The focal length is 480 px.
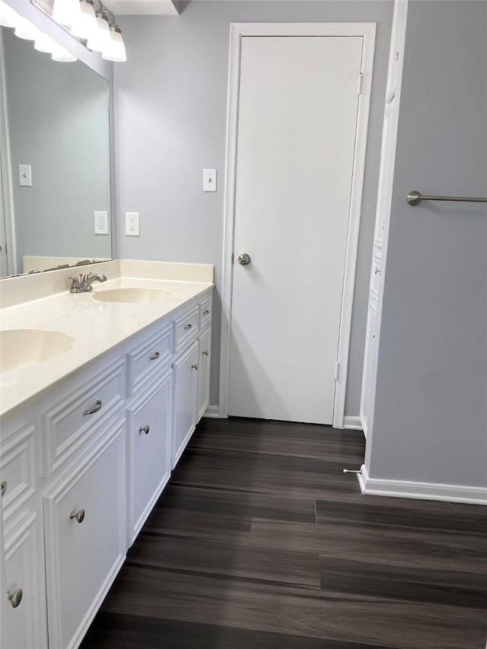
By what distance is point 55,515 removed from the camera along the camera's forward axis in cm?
105

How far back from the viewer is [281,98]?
2.55 metres

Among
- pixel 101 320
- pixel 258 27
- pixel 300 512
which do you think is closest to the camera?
pixel 101 320

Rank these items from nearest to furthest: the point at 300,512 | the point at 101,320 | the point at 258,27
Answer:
the point at 101,320
the point at 300,512
the point at 258,27

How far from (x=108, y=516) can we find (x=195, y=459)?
1.01 m

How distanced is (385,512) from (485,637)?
2.10 feet

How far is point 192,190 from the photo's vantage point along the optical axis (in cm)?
269

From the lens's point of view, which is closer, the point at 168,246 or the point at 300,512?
the point at 300,512

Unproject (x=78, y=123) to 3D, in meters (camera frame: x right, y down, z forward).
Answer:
(-0.77, -0.94, 2.26)

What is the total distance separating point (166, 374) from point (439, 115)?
57.6 inches

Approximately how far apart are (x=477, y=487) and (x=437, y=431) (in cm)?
31

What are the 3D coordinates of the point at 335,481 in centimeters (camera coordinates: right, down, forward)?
(43, 73, 225)

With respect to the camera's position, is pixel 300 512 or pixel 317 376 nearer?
pixel 300 512

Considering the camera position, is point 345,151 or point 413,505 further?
point 345,151

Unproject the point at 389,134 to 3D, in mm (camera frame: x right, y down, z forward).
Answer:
(682, -890, 2266)

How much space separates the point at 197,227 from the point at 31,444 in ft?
6.40

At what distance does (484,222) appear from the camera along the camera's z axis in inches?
75.4

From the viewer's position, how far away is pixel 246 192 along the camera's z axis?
8.74ft

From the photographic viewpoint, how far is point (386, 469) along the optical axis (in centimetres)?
214

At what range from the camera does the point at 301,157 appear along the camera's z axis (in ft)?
8.50

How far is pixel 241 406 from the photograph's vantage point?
290cm

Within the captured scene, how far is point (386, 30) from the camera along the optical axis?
2.43 meters

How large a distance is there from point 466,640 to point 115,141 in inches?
105
